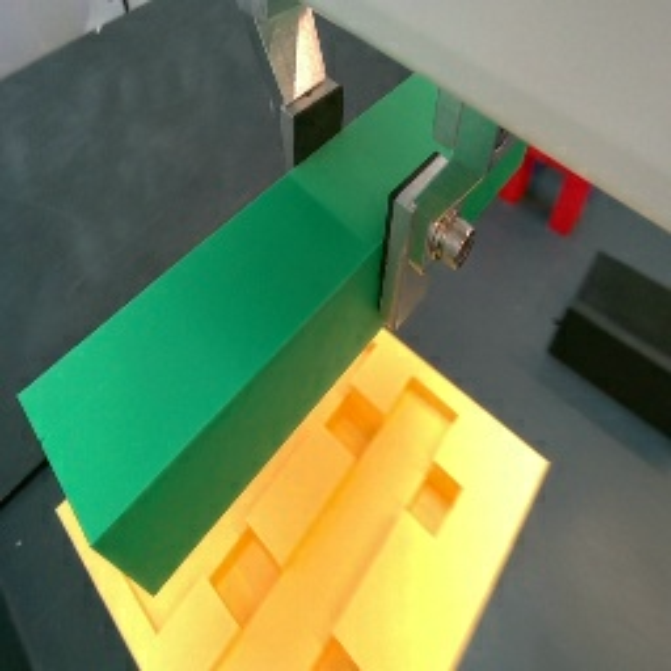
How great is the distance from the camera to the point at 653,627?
0.267m

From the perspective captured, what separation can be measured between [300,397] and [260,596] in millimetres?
181

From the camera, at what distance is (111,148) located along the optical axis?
368mm

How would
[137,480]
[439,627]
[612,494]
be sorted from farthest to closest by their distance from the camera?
[612,494] → [439,627] → [137,480]

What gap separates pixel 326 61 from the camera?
1.600 ft

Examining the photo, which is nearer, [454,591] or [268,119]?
[454,591]

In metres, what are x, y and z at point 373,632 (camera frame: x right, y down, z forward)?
(0.025, 0.122, 0.226)

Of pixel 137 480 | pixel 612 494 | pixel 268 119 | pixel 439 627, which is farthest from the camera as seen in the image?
pixel 268 119

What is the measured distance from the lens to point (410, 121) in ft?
0.481

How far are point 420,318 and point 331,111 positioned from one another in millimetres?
283

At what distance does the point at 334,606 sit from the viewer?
0.792ft

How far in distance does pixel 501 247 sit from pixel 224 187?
298 millimetres

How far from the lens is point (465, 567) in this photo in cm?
23.9

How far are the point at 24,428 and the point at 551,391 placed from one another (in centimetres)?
43.8

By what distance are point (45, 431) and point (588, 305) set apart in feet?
1.413

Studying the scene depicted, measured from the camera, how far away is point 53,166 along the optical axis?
344mm

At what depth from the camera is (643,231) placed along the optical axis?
0.442 metres

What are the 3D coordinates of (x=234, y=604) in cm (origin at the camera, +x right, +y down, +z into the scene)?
(-5.9, 12.6, 25.8)

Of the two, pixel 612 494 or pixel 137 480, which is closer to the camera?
pixel 137 480

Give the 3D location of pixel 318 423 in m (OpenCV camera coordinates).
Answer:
(-0.006, 0.045, 0.289)

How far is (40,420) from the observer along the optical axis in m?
0.090

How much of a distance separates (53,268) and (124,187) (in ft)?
0.264
